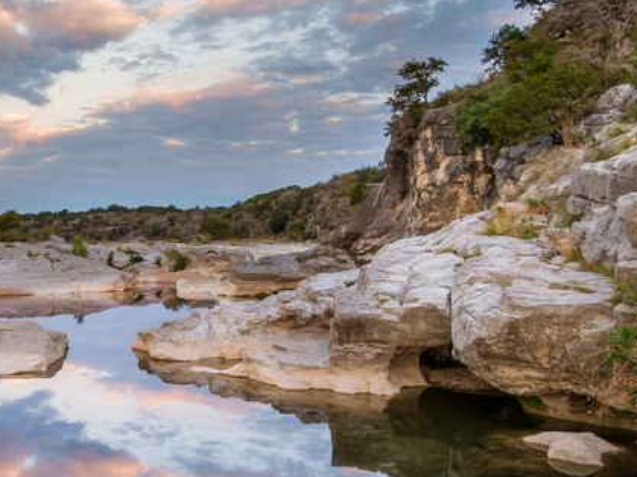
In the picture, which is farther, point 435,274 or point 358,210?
point 358,210

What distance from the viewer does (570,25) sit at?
133 feet

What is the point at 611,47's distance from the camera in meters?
34.9

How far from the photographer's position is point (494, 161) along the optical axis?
35.4 metres

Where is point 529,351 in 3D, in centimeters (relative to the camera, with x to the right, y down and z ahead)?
(348, 202, 1201)

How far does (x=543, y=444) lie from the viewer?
11624mm

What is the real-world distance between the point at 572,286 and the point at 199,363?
29.1 feet

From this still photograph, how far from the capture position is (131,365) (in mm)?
16587

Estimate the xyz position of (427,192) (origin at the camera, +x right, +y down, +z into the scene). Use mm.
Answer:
(5800, -2571, 39143)

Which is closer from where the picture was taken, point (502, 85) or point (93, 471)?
point (93, 471)

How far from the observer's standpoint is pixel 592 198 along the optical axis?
47.6ft

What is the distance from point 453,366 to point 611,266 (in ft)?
14.4

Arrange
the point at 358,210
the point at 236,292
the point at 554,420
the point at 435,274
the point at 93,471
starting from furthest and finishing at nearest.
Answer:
the point at 358,210 > the point at 236,292 > the point at 435,274 > the point at 554,420 > the point at 93,471

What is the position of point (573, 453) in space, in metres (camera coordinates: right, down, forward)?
(3.87, 3.48, 11.06)

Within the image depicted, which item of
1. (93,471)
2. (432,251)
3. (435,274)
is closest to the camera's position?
(93,471)

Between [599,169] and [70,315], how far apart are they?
1979 centimetres

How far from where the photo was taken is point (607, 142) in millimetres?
16327

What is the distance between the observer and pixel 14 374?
1438cm

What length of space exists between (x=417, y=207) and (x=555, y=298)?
2839cm

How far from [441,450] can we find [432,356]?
446 centimetres

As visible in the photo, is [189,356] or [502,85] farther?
[502,85]

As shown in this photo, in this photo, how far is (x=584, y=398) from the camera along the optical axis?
13.2m

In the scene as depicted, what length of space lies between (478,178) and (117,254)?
23.2 metres
